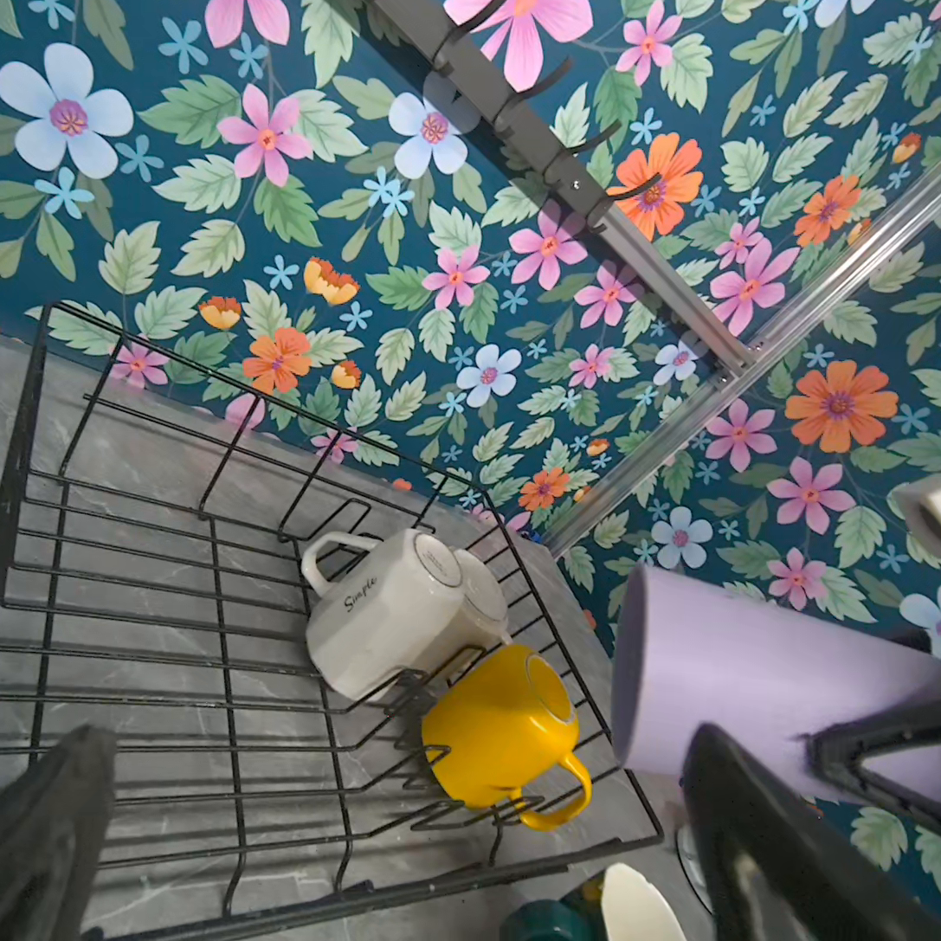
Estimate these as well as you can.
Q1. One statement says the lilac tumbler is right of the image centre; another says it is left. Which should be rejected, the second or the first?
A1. the second

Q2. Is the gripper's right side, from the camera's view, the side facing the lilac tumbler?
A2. yes

